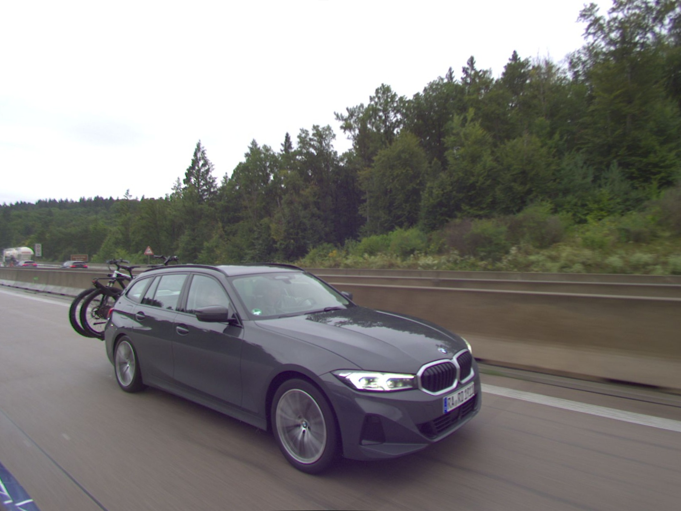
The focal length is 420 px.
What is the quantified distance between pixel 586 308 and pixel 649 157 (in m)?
46.7

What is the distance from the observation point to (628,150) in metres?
48.1

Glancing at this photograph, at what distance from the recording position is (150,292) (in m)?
6.27

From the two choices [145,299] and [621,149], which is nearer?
[145,299]

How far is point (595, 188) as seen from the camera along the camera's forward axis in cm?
4069

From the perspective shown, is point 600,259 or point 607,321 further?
point 600,259

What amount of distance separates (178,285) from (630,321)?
6.17 metres

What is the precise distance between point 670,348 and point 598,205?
3983 cm

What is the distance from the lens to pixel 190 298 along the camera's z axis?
6.59 meters

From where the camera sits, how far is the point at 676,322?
487cm

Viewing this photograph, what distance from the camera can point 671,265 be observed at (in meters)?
22.6

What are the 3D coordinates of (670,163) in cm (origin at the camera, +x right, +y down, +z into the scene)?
(3188, -868, 4237)

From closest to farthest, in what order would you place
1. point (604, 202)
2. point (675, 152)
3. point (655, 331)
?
1. point (655, 331)
2. point (604, 202)
3. point (675, 152)

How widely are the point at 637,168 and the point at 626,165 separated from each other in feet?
5.23

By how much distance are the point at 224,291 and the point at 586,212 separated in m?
40.7

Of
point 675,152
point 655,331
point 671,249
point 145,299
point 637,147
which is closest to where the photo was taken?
point 655,331

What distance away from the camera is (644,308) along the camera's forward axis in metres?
5.02

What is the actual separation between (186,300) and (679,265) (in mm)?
24708

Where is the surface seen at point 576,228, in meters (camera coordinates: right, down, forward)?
(19.88, -2.27, 36.79)

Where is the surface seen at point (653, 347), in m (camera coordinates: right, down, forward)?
(3.53, 1.01, 4.95)

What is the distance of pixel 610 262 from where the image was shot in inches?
962

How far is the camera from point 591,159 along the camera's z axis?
4577cm

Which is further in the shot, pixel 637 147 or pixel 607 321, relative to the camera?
pixel 637 147
